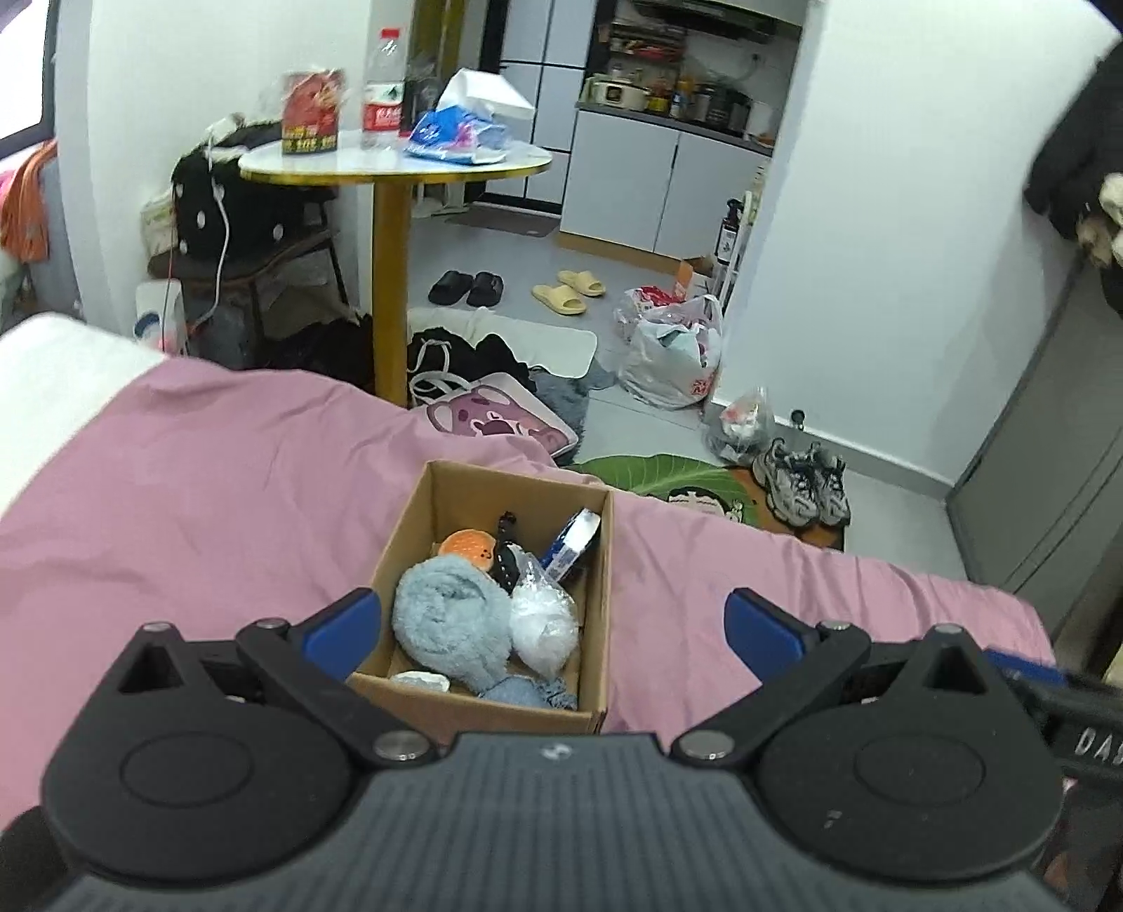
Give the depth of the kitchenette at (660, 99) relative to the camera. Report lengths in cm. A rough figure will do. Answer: 204 cm.
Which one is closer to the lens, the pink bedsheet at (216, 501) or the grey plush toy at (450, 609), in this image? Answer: The grey plush toy.
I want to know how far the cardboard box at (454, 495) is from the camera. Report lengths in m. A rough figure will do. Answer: 0.42 m.
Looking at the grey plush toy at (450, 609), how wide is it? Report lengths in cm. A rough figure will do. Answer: 9 cm.
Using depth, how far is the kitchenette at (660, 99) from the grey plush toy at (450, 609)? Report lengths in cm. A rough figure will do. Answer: 262 cm.
